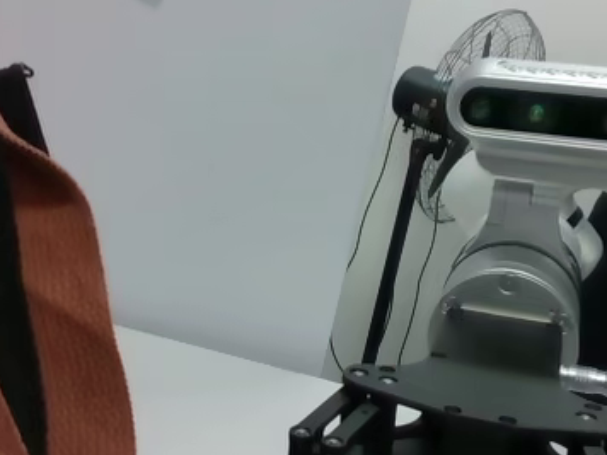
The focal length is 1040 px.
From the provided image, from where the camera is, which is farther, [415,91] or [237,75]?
[415,91]

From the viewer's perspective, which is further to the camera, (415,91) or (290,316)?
(415,91)

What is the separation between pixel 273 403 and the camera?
2.357 feet

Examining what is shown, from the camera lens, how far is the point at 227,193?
819 millimetres

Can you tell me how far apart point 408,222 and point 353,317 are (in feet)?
0.966

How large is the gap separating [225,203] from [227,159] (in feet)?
0.116

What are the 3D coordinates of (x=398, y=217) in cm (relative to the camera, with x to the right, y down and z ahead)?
(24.2, -2.6, 266.5)

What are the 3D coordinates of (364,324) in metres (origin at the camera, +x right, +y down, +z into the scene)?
(0.160, 0.258, 2.748)

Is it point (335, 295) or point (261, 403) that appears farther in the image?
point (335, 295)

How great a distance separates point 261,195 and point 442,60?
1.666m

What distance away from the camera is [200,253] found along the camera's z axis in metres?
0.826

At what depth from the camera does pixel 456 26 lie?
2.398m

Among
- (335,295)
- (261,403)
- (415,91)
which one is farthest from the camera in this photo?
(415,91)

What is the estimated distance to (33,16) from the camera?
0.799 m

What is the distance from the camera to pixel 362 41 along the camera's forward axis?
31.47 inches

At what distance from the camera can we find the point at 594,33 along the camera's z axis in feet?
7.863

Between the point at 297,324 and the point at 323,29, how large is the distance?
236mm

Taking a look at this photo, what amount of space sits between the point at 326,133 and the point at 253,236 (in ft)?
0.328

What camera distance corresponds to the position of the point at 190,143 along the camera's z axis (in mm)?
811

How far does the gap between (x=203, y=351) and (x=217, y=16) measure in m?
0.259

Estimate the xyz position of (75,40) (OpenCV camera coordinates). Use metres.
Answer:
(-0.176, -0.145, 0.799)

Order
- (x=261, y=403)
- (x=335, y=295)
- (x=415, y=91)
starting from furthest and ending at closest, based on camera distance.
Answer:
(x=415, y=91)
(x=335, y=295)
(x=261, y=403)

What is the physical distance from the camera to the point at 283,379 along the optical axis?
78.2 centimetres
